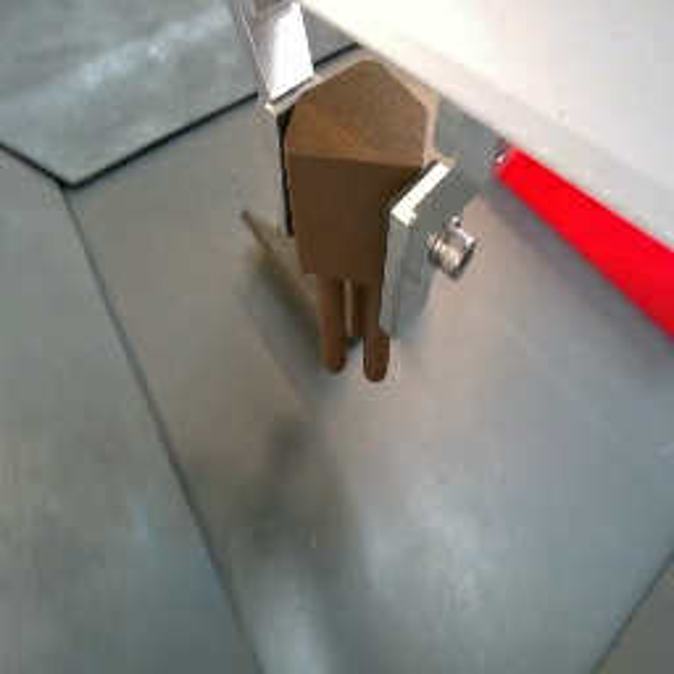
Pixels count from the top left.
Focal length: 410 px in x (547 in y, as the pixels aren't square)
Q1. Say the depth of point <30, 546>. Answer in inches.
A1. I'd say 7.4 inches.

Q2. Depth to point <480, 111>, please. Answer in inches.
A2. 2.9 inches from the camera.

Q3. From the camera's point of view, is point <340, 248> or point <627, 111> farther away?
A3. Point <340, 248> lies farther out.

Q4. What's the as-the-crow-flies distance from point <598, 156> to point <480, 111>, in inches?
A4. Around 0.8 inches.

